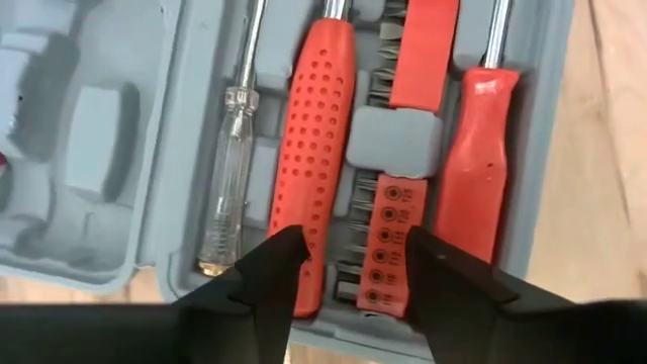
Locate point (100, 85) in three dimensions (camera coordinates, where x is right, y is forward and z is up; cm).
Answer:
(-10.1, 14.4, 4.4)

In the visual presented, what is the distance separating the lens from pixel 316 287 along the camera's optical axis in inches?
4.11

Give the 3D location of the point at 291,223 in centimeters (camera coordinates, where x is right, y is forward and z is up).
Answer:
(-1.1, 10.5, -1.2)

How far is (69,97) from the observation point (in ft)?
0.489

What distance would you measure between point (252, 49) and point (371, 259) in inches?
3.25

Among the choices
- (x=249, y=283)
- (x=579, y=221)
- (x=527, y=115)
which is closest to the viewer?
(x=249, y=283)

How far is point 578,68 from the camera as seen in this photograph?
0.131 m

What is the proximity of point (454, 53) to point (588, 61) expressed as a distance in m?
0.069

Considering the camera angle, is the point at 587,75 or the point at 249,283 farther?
the point at 587,75

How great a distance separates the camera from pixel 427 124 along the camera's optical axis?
10.4 centimetres

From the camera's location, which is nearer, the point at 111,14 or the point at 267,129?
the point at 267,129

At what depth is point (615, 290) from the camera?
126 mm

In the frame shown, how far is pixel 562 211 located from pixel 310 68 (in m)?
0.113

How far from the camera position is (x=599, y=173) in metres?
0.128

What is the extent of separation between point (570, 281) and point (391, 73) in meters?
0.107

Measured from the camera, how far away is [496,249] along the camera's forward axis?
0.101m

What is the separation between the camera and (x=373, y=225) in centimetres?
10.5

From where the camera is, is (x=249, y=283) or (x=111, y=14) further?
(x=111, y=14)

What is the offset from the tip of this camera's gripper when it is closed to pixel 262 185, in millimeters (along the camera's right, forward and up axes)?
(-32, 3, 19)

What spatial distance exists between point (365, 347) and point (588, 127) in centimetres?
12.2

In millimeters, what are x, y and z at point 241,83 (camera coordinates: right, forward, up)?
(-30, 114, 35)

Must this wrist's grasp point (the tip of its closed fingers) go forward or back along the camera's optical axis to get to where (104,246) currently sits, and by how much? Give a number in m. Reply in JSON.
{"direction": "forward", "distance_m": 0.039}

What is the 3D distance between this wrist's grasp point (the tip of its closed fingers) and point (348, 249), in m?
0.004

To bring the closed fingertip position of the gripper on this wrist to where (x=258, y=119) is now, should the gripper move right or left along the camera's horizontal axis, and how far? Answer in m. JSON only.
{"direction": "left", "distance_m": 0.035}

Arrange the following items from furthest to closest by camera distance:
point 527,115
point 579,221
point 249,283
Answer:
1. point 579,221
2. point 527,115
3. point 249,283

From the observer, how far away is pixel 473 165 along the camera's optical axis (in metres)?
0.100

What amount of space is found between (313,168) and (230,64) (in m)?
0.049
